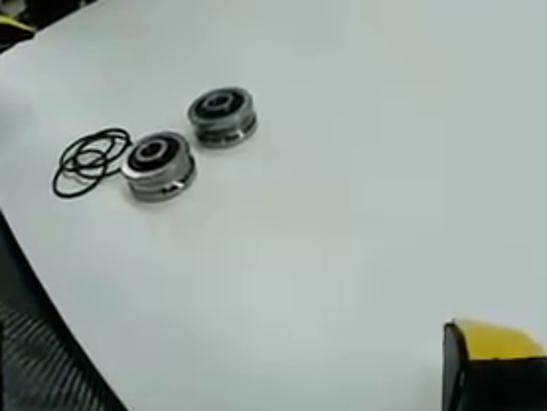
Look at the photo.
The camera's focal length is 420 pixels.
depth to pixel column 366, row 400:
14 cm.
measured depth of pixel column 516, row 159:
20 cm.
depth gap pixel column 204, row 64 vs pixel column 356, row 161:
12 cm.
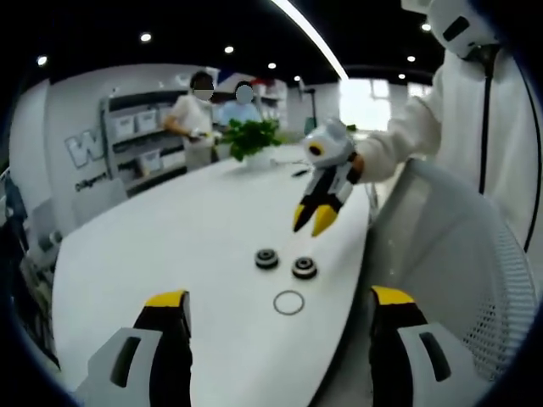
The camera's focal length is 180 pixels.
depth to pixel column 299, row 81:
182 cm.
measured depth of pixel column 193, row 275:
30 cm.
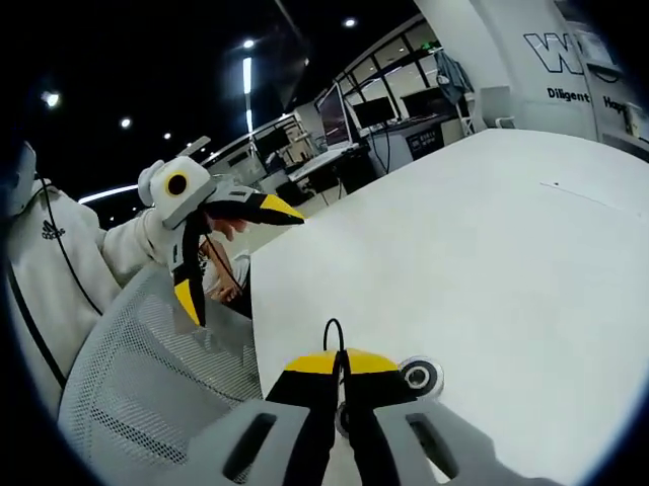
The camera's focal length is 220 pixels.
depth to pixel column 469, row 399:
11 cm.
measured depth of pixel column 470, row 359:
14 cm.
